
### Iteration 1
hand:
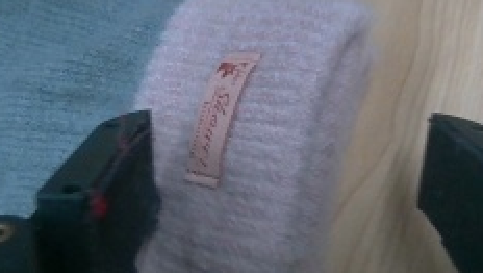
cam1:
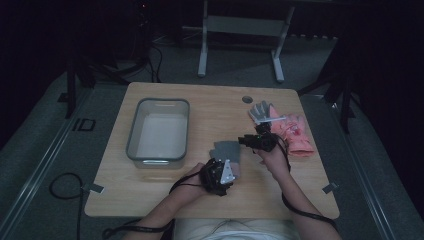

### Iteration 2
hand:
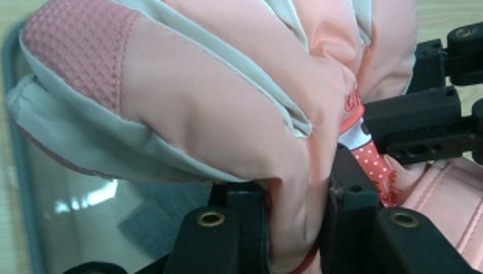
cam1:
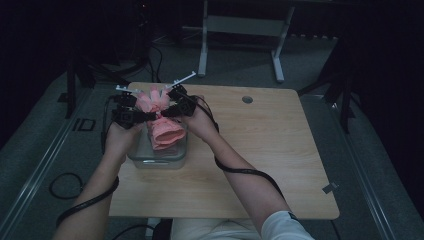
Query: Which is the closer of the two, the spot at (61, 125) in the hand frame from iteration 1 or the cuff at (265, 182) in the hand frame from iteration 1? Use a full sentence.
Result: That would be the cuff at (265, 182) in the hand frame from iteration 1.
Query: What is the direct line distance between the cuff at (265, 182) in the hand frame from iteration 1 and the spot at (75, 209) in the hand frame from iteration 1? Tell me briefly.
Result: Around 0.054 meters.
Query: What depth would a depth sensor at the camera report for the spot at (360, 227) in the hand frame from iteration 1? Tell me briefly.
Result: Somewhere near 0.116 meters.
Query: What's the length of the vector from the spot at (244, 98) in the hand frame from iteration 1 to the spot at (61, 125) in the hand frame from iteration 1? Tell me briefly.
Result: My estimate is 0.073 meters.
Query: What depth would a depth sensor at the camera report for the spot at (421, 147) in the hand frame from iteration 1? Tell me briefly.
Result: It's roughly 0.119 meters from the lens.
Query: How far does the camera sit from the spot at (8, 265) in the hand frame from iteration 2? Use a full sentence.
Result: The spot at (8, 265) in the hand frame from iteration 2 sits about 0.224 meters away.
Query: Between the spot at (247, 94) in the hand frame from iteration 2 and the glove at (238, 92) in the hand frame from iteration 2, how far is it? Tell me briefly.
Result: Approximately 0.002 meters.
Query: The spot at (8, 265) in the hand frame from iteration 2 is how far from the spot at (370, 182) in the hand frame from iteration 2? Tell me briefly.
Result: That's roughly 0.248 meters.
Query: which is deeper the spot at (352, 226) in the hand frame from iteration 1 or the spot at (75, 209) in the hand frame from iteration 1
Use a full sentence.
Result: The spot at (352, 226) in the hand frame from iteration 1 is further away.
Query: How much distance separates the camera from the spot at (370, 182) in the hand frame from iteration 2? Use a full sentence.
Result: The spot at (370, 182) in the hand frame from iteration 2 sits about 0.076 meters away.
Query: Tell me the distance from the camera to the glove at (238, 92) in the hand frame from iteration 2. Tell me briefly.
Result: 0.071 meters from the camera.
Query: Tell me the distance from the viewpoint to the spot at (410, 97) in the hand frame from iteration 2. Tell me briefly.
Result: About 0.089 meters from the camera.
